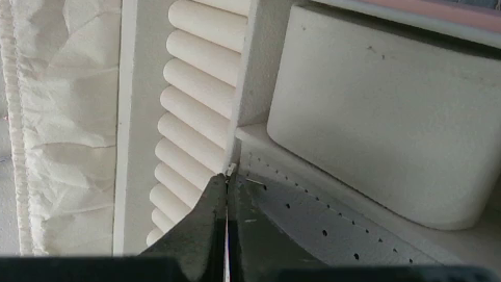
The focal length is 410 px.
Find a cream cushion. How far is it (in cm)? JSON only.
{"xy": [394, 121], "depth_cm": 10.1}
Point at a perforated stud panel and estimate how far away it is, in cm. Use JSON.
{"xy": [332, 220], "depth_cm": 12.2}
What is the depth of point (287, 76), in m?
0.128
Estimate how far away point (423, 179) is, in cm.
9.9
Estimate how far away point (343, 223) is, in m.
0.119
